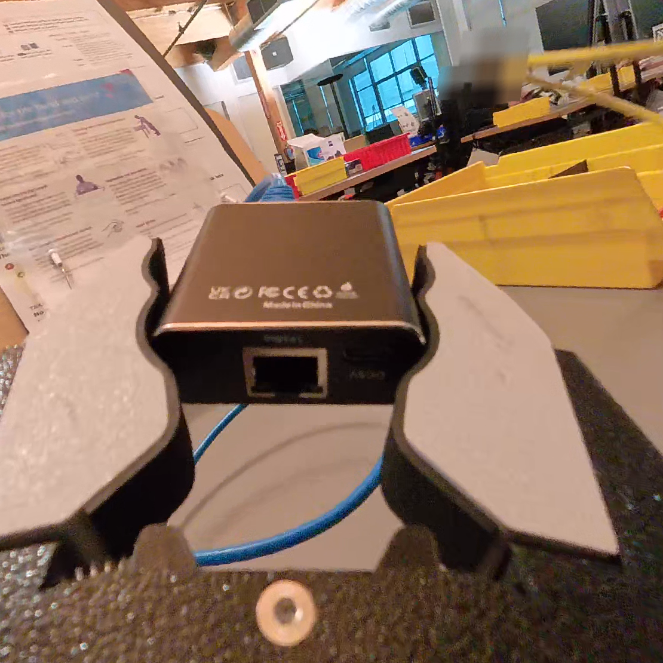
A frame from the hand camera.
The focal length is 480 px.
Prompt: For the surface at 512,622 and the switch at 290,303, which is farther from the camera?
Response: The switch at 290,303 is further.

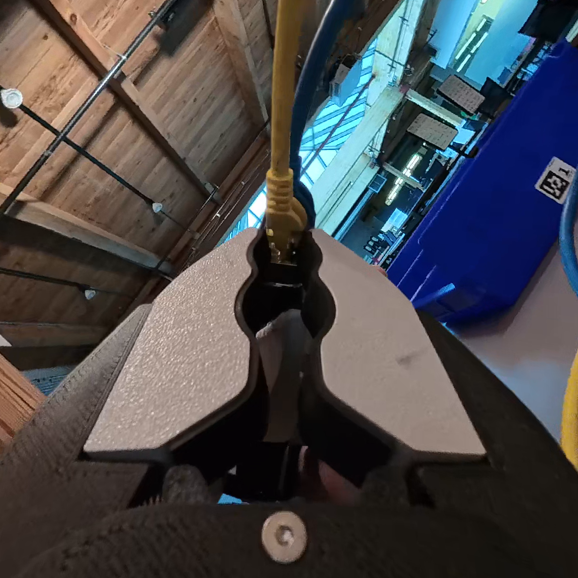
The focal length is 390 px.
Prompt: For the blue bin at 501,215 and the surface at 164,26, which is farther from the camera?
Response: The surface at 164,26 is further.

